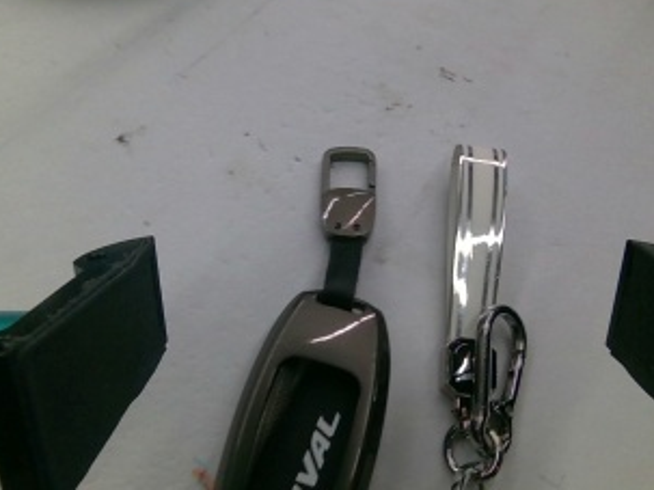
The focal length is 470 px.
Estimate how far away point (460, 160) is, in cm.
17.5
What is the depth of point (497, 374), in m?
0.15
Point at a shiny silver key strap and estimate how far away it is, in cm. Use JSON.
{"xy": [482, 400], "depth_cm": 14.1}
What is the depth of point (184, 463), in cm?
14.0
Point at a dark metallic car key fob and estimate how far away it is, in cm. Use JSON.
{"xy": [303, 445], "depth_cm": 12.8}
